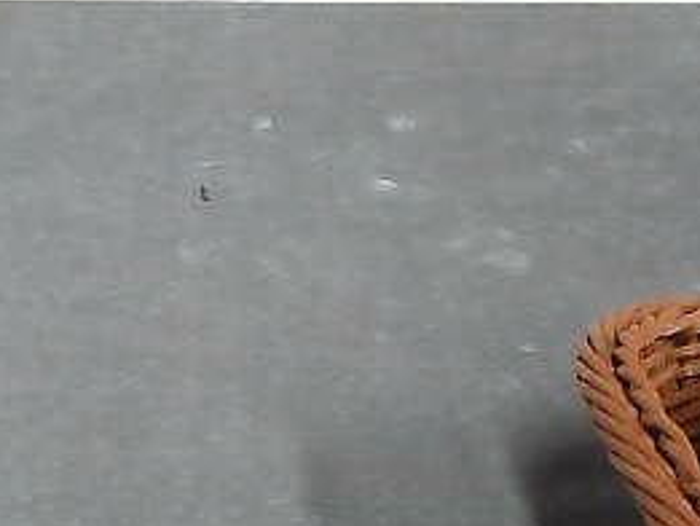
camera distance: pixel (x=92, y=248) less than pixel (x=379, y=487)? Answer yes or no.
no
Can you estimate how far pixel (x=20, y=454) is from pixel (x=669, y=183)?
32.1 cm
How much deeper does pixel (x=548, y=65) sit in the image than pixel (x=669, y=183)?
12.5 cm
